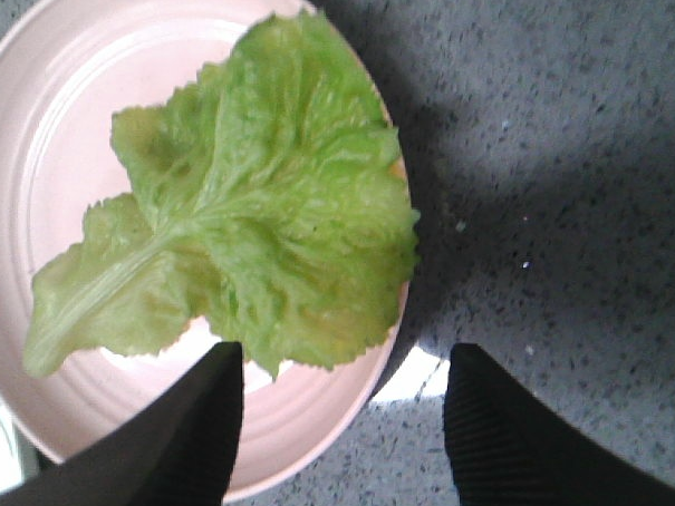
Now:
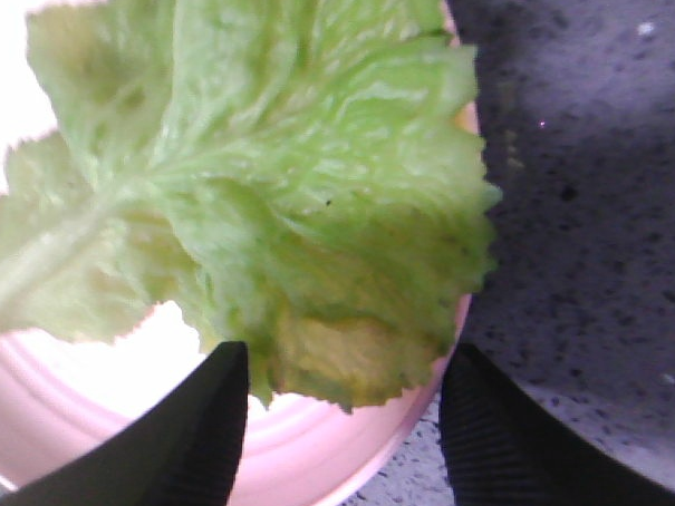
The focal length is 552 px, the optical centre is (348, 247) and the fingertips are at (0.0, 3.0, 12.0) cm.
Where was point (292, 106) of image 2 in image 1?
[291, 168]
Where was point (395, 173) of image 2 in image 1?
[355, 205]
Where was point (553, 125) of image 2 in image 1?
[451, 182]
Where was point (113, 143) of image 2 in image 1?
[169, 197]
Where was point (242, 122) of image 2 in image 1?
[258, 179]
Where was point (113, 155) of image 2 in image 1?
[169, 205]
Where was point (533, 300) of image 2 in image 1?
[440, 298]
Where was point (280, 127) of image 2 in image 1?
[283, 181]
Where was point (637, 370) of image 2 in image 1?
[508, 345]
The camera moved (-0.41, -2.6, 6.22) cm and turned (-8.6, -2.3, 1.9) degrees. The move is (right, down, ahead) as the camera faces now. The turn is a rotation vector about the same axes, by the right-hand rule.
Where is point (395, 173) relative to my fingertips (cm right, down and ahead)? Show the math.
In image 1: (355, 205)
Lens distortion: small
With the camera's turn undone = (355, 205) rotated by (8.6, 2.3, -1.9) degrees = (375, 119)
Disparity in y = 119 - 173 = -54 px
Pixels from centre = 119 - 247 = -128 px
Depth = (focal length × move down - pixels from centre × move ahead) / disparity = (552 × (-2.6) - (-128) × 6.22) / (-54) = (-1435.2 - (-796.16)) / (-54) = -639.04 / (-54) = 11.8 cm
Right of the camera = (x - centre x) × depth / focal length = (395 - 348) × 11.8 / 552 = 1.0 cm
Down from the camera = (y - centre y) × depth / focal length = (173 - 247) × 11.8 / 552 = -1.6 cm
From the fingertips = (right, down, depth) - fingertips = (1.0, -1.6, 11.8) - (0.0, 3.0, 12.0) = (1.0, -4.6, -0.2) cm
Between the fingers? no
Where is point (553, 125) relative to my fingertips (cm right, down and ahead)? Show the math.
In image 1: (451, 182)
Lens distortion: small
With the camera's turn undone = (451, 182) rotated by (8.6, 2.3, -1.9) degrees = (474, 91)
Disparity in x = 474 - 553 = -79 px
Pixels from centre = 474 - 348 = 126 px
Depth = (focal length × move right - pixels from centre × move ahead) / disparity = (552 × (-0.41) - 126 × 6.22) / (-79) = (-226.32 - 783.72) / (-79) = -1010.04 / (-79) = 12.8 cm
Right of the camera = (x - centre x) × depth / focal length = (553 - 348) × 12.8 / 552 = 4.8 cm
Down from the camera = (y - centre y) × depth / focal length = (125 - 247) × 12.8 / 552 = -2.8 cm
From the fingertips = (right, down, depth) - fingertips = (4.8, -2.8, 12.8) - (0.0, 3.0, 12.0) = (4.8, -5.8, 0.8) cm
Between the fingers? no
